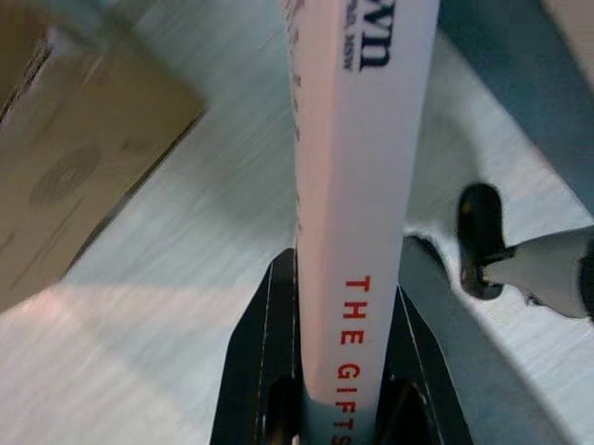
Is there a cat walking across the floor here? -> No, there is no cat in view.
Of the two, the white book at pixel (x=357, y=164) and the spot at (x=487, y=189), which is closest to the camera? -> white book at pixel (x=357, y=164)
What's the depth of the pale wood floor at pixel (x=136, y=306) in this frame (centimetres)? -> 63.7
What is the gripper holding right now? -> a white book
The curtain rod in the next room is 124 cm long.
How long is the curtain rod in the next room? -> The curtain rod in the next room is 124 cm long.
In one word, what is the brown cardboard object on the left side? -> box
